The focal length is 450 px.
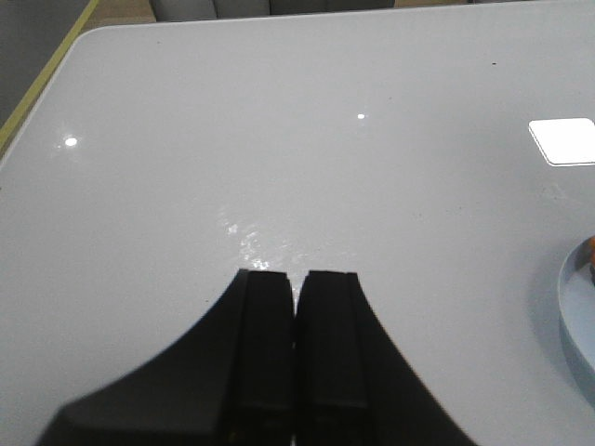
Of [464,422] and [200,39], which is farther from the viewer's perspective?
[200,39]

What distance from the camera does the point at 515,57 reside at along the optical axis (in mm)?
640

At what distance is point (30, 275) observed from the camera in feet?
1.404

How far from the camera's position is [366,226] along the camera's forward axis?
1.467ft

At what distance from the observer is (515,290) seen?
391 mm

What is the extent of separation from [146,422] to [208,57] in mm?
682

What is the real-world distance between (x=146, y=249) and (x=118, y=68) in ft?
1.174

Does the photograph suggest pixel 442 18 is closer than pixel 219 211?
No

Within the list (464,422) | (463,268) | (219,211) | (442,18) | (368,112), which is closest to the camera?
(464,422)

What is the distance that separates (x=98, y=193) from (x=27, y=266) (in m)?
0.102

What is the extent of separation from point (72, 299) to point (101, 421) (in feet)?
1.288

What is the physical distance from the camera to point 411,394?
0.245 ft

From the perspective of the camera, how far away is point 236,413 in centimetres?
7.1

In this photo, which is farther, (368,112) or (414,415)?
(368,112)

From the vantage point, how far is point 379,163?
1.665ft

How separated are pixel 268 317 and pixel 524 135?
1.696 ft

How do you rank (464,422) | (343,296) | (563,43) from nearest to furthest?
1. (343,296)
2. (464,422)
3. (563,43)

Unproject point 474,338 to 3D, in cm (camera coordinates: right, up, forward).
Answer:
(13.9, -10.8, 36.3)

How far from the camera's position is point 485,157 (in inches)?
19.90

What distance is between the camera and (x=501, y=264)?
0.409 meters

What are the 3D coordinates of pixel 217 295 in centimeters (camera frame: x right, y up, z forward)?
(-7.2, -8.2, 40.2)

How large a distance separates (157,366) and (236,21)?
2.503 ft

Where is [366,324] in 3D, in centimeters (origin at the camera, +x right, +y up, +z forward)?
(1.4, -2.5, 9.4)
